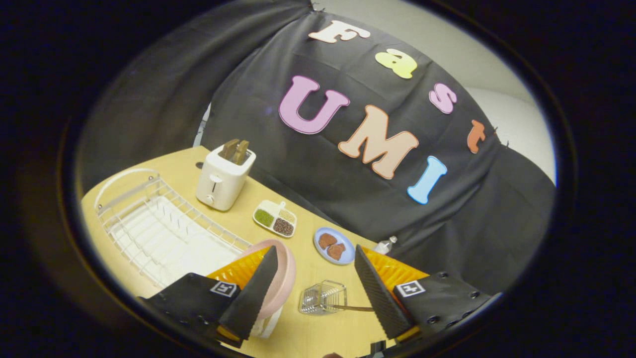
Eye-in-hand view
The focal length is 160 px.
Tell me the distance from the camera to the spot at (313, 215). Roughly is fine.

Roughly 76 cm.

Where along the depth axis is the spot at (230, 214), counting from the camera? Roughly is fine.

Roughly 49 cm.

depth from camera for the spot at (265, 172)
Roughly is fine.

Roughly 85 cm.

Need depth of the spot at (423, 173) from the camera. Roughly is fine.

Roughly 81 cm.

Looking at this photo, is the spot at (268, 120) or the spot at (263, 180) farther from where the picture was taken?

The spot at (263, 180).

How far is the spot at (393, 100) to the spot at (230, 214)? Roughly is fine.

Roughly 96 cm.

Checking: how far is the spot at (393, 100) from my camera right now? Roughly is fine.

Roughly 69 cm.

